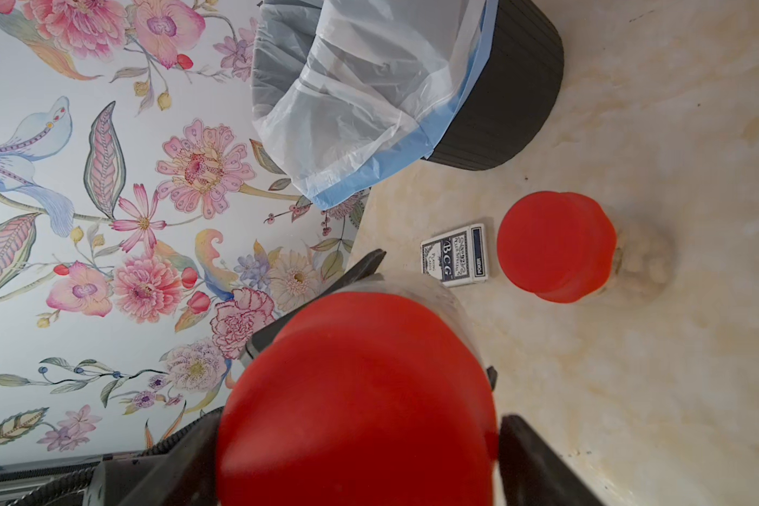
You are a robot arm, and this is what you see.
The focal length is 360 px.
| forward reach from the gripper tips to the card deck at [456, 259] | 33.3 cm |
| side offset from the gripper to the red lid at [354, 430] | 0.2 cm to the left |
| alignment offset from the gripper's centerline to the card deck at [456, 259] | 11.6 cm to the right, 14.0 cm down |
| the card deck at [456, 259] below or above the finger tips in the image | above |
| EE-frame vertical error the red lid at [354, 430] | 2.0 cm up |
